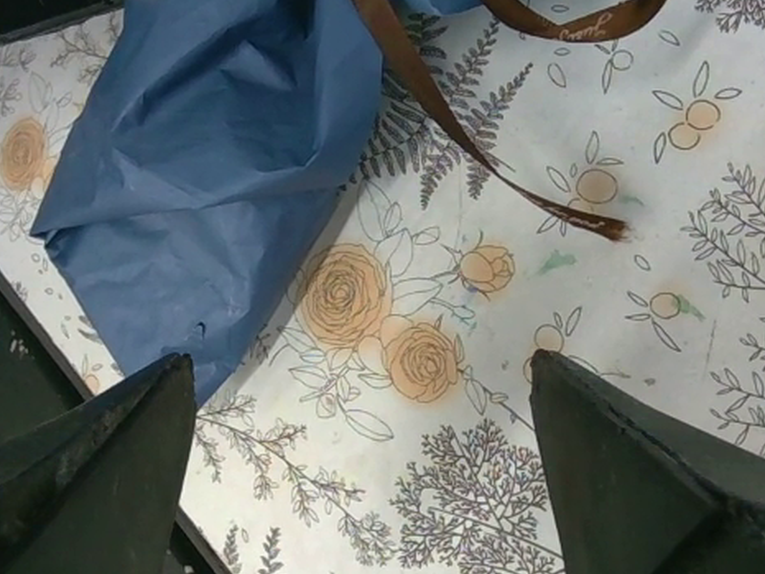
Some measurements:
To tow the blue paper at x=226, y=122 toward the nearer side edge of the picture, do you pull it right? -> No.
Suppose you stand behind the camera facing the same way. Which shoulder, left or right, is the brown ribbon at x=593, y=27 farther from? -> Left.
